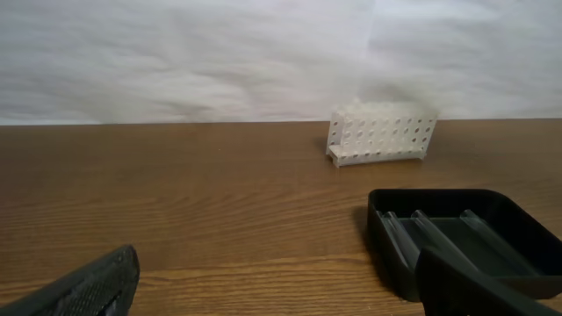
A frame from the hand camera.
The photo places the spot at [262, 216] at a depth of 372 millimetres.
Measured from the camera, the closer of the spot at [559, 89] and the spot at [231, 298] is the spot at [231, 298].
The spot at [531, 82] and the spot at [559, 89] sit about 90 millimetres from each other.
